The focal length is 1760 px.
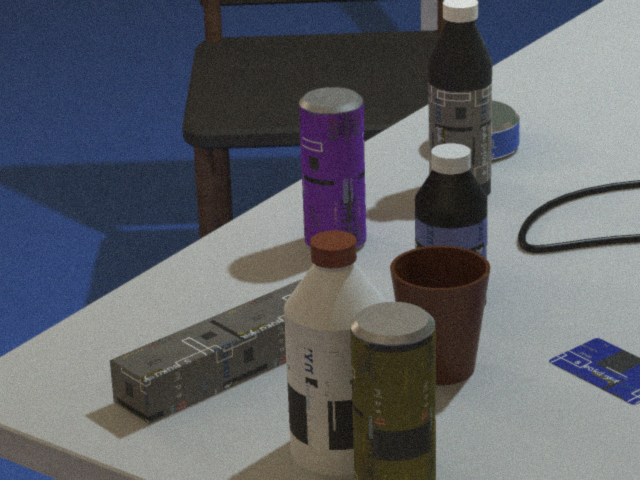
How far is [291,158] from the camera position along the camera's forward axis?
11.839ft

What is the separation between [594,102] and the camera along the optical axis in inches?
70.41

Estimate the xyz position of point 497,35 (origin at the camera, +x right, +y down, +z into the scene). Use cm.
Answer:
(42.9, -49.5, 425.9)

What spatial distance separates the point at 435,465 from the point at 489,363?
0.190 meters

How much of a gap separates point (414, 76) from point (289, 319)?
5.196 feet

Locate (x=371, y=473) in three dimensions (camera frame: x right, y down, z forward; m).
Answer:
(0.033, 0.149, 1.122)

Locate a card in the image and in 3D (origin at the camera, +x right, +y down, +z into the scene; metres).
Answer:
[604, 368], at (0.210, 0.095, 1.300)

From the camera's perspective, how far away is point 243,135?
2524 mm

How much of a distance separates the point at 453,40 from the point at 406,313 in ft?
1.565

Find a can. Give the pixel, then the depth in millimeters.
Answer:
[333,162], 1448 millimeters

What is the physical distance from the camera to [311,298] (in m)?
1.143

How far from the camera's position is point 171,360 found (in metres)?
1.260

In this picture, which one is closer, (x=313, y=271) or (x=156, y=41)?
(x=313, y=271)

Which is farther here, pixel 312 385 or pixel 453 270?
pixel 453 270

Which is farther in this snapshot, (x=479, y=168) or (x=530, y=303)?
(x=479, y=168)

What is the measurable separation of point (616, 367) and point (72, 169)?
2.417m

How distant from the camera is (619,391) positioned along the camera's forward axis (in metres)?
1.269

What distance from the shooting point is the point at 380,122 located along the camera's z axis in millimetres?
2532

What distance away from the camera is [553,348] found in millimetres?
1331
